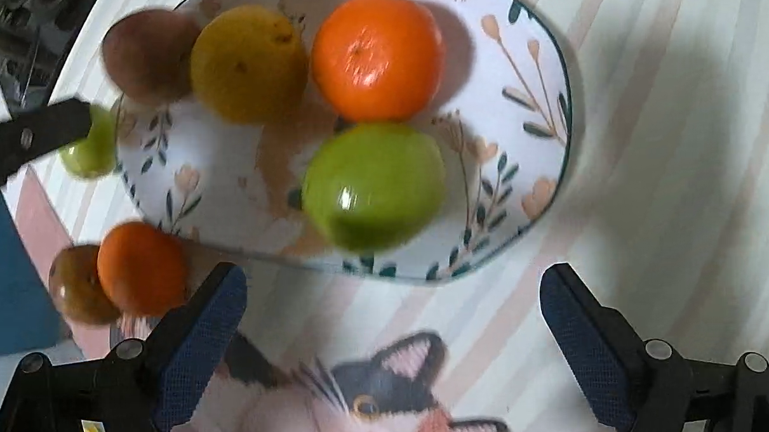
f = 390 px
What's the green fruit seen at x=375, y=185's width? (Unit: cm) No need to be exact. 6
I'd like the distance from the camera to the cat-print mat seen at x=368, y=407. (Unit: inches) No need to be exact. 8
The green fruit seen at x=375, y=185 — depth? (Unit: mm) 150
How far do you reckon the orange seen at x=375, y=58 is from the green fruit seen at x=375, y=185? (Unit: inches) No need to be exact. 2
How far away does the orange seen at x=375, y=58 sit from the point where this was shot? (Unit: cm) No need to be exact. 16
